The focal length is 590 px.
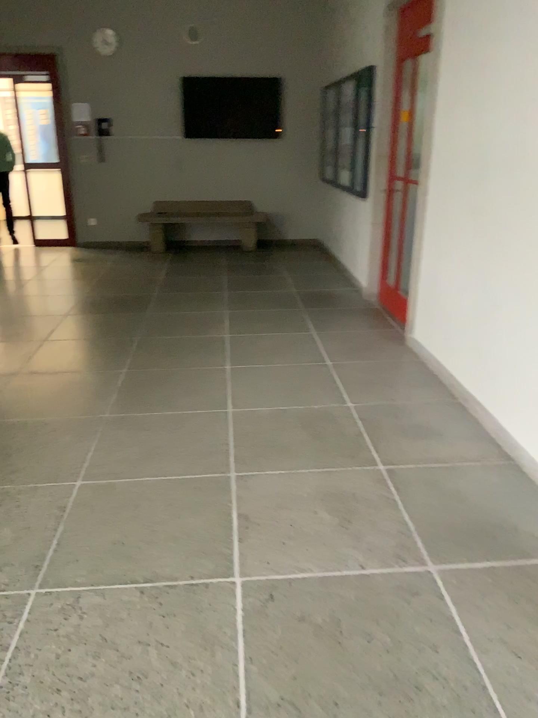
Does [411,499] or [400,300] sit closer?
[411,499]

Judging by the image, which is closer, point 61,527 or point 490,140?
point 61,527

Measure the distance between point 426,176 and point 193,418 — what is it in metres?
2.19

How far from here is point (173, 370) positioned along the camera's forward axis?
3859mm

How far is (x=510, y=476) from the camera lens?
105 inches

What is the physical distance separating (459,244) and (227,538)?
2.19 m

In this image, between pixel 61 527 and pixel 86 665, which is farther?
pixel 61 527

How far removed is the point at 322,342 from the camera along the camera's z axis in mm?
4379

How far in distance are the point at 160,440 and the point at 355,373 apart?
1.41 m

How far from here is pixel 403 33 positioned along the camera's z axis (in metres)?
4.07

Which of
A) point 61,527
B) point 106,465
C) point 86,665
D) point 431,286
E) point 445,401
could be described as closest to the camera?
point 86,665

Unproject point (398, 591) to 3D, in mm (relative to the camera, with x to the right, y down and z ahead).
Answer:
(437, 807, 1991)

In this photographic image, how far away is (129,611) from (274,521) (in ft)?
2.20

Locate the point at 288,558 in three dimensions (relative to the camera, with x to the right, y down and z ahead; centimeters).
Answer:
(8, 75, 215)

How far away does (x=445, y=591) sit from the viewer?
6.53ft

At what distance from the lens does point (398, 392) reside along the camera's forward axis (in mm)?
3523

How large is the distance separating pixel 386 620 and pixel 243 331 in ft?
9.83

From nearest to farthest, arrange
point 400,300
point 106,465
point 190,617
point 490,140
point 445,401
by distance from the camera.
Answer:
point 190,617 → point 106,465 → point 490,140 → point 445,401 → point 400,300

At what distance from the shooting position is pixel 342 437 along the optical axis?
3002 mm

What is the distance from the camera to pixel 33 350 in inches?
167

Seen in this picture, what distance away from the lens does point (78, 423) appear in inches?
124

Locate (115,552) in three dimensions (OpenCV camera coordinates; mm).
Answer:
(-561, 738, 2176)

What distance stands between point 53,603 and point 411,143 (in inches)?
140
